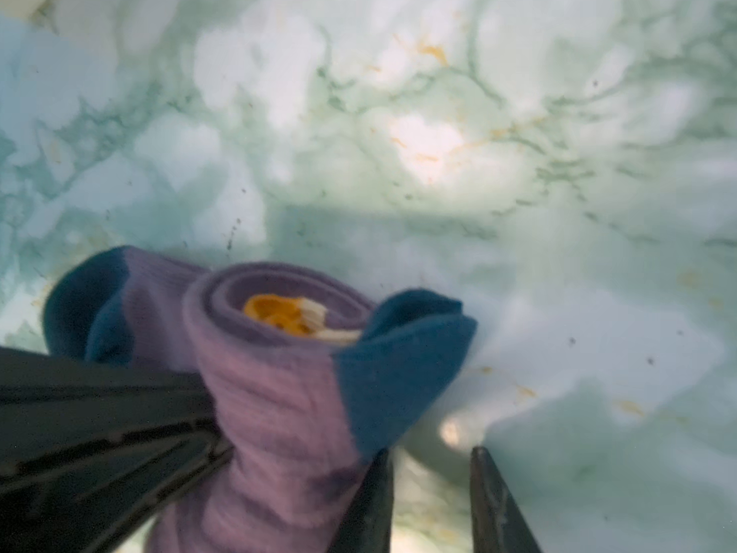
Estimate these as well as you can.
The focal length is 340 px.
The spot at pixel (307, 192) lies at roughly 0.117 m from the camera.
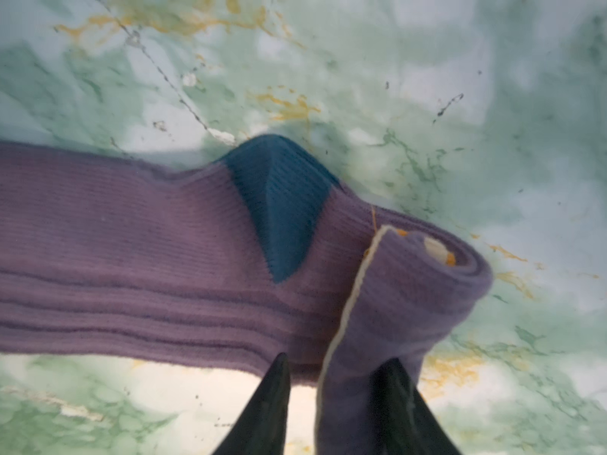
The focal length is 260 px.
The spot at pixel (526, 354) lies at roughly 0.112 m from the camera.
